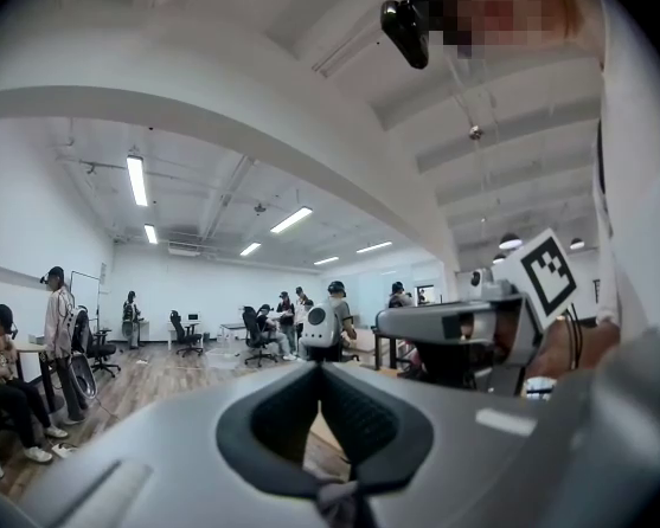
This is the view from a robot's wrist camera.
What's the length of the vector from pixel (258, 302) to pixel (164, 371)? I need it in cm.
399

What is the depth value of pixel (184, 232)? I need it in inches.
183

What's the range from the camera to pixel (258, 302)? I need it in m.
6.18

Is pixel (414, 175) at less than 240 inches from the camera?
yes

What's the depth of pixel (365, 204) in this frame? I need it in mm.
1868

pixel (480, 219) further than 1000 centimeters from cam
no

